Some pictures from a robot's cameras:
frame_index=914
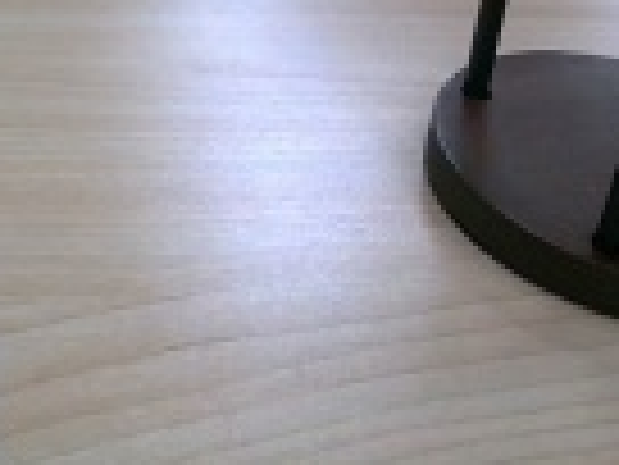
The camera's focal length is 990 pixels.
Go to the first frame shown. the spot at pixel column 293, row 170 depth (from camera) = 23.6 cm
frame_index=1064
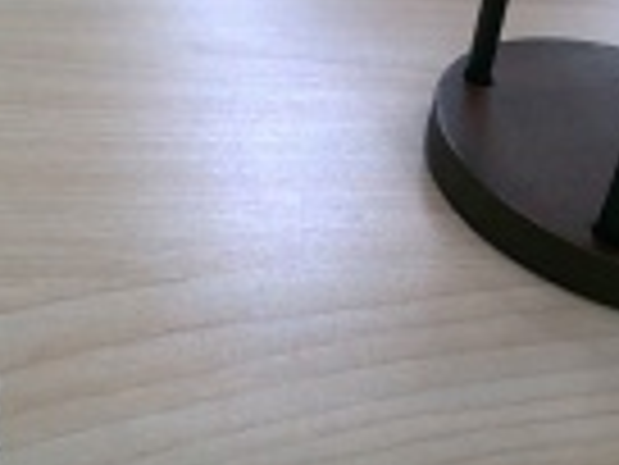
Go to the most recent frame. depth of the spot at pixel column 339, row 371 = 17.9 cm
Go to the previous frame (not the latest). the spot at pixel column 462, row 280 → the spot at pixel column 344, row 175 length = 4.4 cm
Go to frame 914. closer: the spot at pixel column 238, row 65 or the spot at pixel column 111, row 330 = the spot at pixel column 111, row 330
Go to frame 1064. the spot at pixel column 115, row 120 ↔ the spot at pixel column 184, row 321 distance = 6.8 cm
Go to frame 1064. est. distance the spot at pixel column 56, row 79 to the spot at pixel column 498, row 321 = 12.3 cm
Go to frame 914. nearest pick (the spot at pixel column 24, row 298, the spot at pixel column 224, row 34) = the spot at pixel column 24, row 298
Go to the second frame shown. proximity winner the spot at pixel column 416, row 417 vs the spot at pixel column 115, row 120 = the spot at pixel column 416, row 417
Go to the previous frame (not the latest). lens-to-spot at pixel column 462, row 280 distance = 21.1 cm
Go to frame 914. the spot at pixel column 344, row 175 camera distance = 23.8 cm
